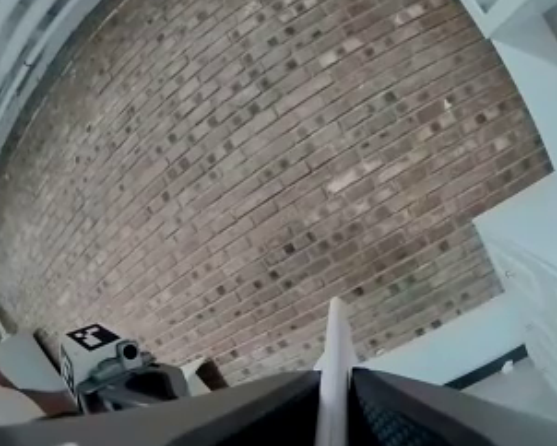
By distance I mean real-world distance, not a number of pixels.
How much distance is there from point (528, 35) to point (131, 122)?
63.13 inches

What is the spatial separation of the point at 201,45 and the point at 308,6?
1.485ft

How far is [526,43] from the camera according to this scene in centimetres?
60.4

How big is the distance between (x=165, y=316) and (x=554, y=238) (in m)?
1.593

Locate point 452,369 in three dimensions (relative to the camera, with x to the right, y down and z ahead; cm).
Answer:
(74.9, 65.9, 97.9)

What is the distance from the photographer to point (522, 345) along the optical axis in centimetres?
83.7

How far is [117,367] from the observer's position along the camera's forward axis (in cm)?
30.3

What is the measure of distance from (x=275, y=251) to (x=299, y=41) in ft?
2.697

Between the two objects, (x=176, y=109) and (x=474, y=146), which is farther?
(x=176, y=109)

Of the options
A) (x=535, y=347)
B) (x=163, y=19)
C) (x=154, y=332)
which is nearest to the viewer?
(x=535, y=347)

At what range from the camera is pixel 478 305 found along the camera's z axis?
0.938 meters

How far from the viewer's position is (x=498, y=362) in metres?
0.883

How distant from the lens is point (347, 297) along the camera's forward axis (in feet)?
3.596

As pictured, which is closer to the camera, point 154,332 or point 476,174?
point 476,174

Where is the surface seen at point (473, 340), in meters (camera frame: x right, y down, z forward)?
(0.808, 0.503, 0.934)

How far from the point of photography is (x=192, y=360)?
1.407 metres

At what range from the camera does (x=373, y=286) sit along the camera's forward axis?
1.055 metres

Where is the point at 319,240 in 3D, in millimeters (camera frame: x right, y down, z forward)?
(160, 68, 1082)

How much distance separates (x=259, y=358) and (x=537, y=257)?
1226mm

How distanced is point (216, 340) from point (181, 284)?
0.318 metres

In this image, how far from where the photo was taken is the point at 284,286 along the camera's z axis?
3.821 feet

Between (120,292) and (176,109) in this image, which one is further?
(120,292)

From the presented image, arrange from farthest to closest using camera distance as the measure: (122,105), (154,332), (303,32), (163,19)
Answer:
(154,332), (122,105), (163,19), (303,32)
